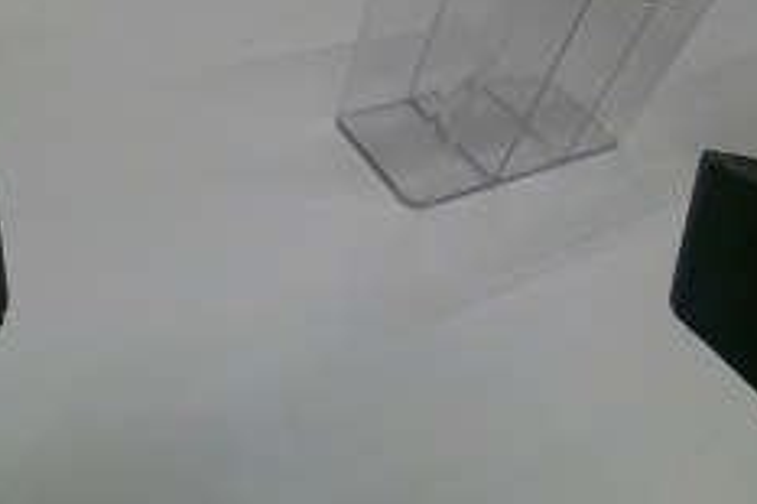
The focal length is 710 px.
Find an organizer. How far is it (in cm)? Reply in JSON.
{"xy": [537, 1], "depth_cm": 21.5}
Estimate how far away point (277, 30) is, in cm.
34.7
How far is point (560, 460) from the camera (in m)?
0.202
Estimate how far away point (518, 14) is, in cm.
21.6
